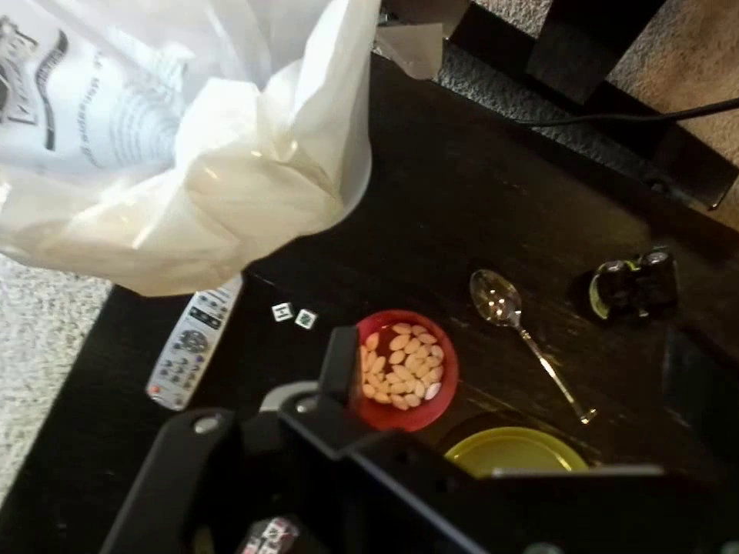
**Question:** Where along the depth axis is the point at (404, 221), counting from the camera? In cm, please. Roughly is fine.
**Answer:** ~60 centimetres

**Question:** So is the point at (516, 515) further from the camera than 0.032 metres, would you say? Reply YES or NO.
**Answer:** YES

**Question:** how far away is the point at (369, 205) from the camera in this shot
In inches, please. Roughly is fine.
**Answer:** ~24 inches

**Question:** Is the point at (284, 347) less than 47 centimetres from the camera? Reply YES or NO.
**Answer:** NO

